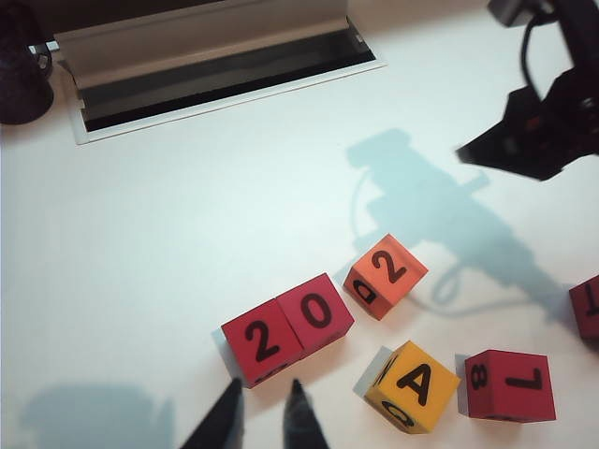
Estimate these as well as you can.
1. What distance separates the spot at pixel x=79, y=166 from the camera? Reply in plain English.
It's roughly 0.465 meters from the lens.
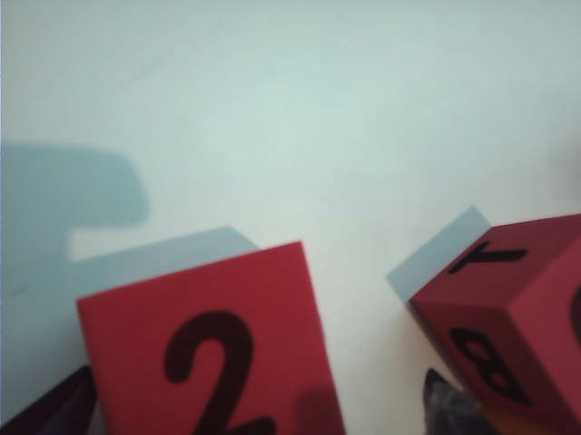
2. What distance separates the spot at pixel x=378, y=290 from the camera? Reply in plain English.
It's roughly 0.157 meters from the lens.
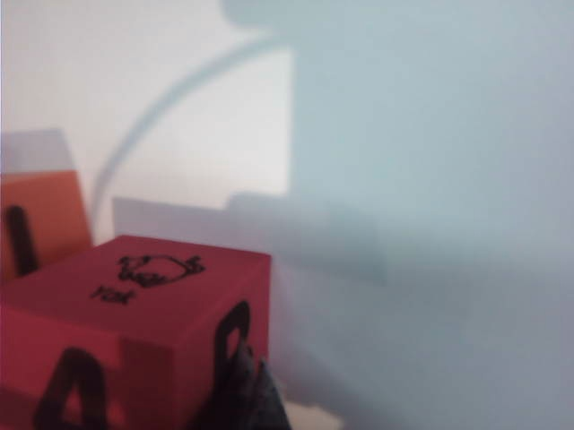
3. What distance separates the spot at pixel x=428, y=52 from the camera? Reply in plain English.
It's roughly 0.095 meters from the lens.
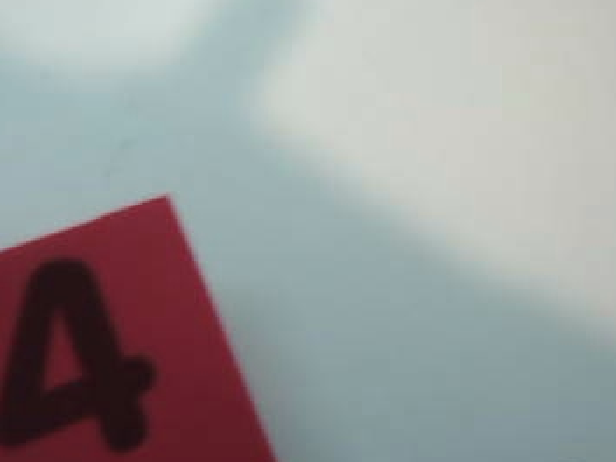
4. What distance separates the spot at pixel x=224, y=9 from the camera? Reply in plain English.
It's roughly 0.211 meters from the lens.
